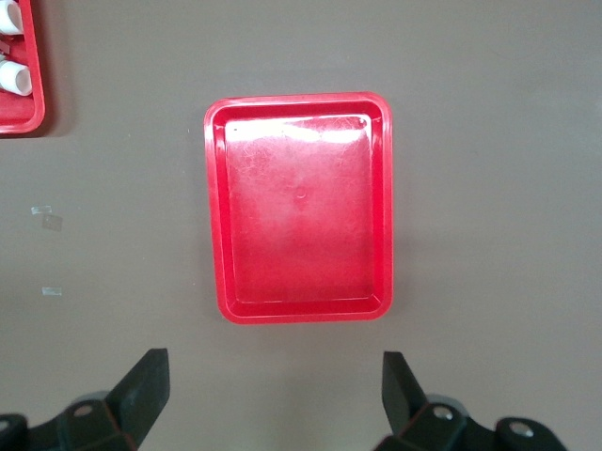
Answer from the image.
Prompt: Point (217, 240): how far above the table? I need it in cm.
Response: 2.8 centimeters

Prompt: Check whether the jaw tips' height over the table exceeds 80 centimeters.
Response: no

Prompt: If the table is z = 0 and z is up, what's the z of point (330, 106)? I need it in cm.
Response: 1.7 centimeters

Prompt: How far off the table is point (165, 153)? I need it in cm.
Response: 0.0 centimeters

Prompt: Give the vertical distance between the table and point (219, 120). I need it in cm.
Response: 1.6 centimeters

